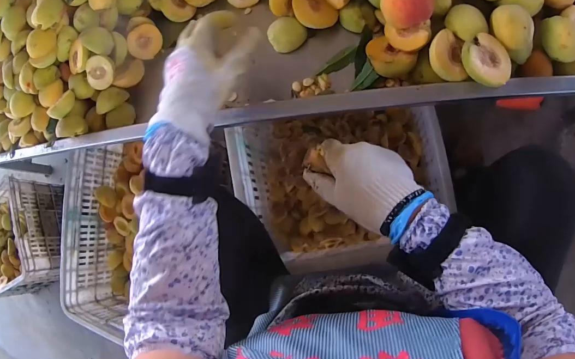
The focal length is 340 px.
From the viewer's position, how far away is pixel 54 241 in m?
0.91

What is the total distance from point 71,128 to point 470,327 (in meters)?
0.59

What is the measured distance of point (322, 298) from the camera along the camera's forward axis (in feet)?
1.27

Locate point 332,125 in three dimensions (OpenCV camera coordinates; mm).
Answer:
(93, -111, 685)

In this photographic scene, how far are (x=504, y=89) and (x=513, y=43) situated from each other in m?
0.05

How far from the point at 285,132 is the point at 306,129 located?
0.255ft

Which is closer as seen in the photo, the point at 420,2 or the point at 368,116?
the point at 420,2

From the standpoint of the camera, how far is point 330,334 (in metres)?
0.27

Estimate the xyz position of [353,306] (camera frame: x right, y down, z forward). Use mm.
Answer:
(80, 152, 378)

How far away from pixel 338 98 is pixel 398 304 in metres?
0.26

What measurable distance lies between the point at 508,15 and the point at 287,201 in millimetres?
537

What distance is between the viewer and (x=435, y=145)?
501 millimetres

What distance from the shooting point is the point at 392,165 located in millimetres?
347

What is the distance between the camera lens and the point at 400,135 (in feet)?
2.18

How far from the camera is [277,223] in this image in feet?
2.22

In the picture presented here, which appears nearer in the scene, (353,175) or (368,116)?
(353,175)

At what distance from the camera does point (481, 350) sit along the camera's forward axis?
20.0 centimetres

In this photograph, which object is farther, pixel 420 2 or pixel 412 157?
pixel 412 157

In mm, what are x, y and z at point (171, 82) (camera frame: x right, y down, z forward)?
(-114, -95, 310)

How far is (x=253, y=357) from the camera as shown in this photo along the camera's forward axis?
0.25 metres

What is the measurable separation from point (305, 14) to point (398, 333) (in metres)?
0.39
